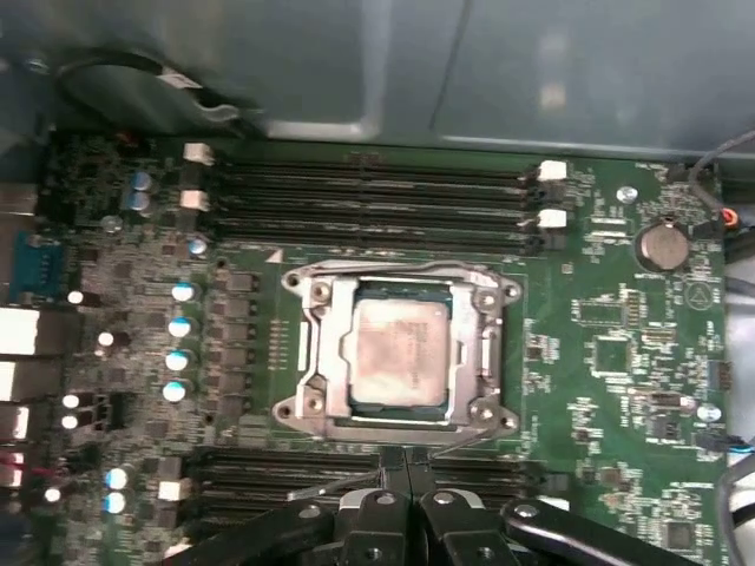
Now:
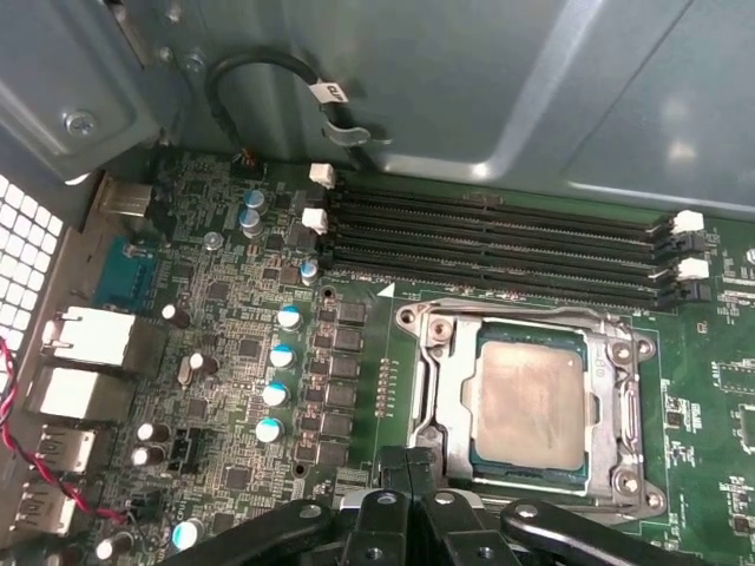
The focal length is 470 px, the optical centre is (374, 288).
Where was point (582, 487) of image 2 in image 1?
[443, 418]
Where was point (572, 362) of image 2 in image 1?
[440, 312]
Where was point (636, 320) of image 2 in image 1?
[506, 266]
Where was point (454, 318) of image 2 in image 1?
[332, 281]
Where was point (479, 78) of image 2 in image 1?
[316, 58]
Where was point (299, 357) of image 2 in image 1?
[200, 325]
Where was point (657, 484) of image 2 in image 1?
[513, 409]
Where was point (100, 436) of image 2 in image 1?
[36, 408]
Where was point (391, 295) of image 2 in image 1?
[278, 261]
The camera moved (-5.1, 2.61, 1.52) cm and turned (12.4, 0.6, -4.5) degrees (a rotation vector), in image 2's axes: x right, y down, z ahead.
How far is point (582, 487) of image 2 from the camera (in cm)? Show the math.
Same point in image 1: (443, 418)
Lens distortion: small
With the camera's turn undone = (443, 418) rotated by (-12.4, -0.6, 4.5) degrees = (428, 542)
Parallax in x = 428 − 582 = -154 px
Pixels from centre = 428 − 374 = 54 px
Depth = (focal length × move right − pixels from centre × move ahead) / parallax = (470 × (-5.1) − 54 × 1.52) / (-154) = (-2397 − 82.08) / (-154) = -2479.08 / (-154) = 16.1 cm
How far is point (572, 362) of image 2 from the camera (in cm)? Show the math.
Same point in image 1: (440, 312)
Lens distortion: small
With the camera's turn undone = (440, 312) rotated by (-12.4, -0.6, 4.5) degrees = (431, 422)
Parallax in x = 431 − 572 = -141 px
Pixels from centre = 431 − 374 = 57 px
Depth = (focal length × move right − pixels from centre × move ahead) / parallax = (470 × (-5.1) − 57 × 1.52) / (-141) = (-2397 − 86.64) / (-141) = -2483.64 / (-141) = 17.6 cm
